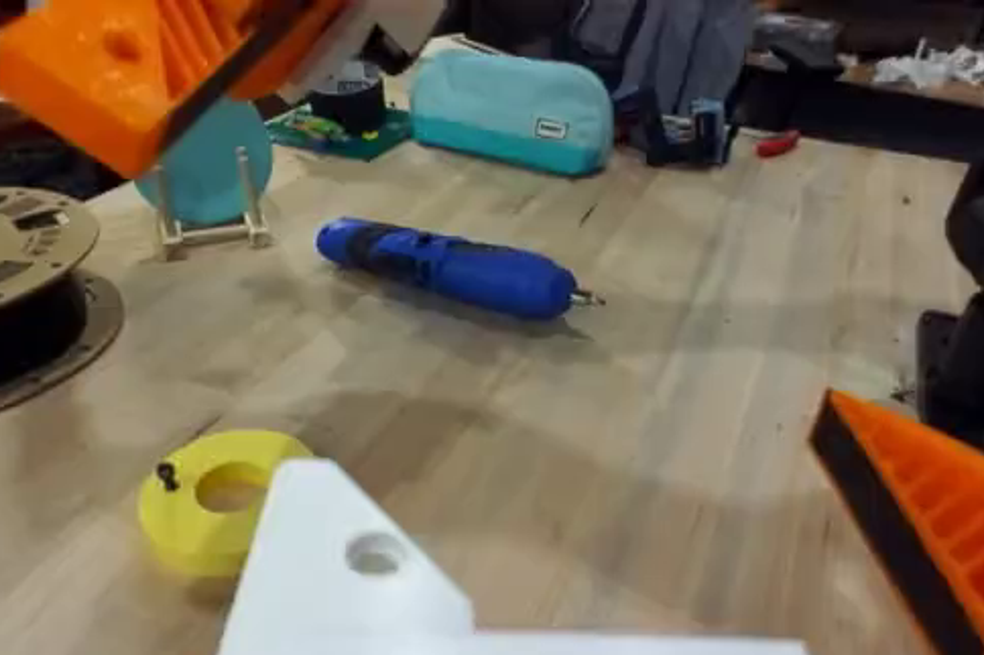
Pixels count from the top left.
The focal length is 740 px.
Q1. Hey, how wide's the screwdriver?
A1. 4.5 centimeters

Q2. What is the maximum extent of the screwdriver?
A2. 21.3 centimeters

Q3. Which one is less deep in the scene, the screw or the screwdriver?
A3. The screw

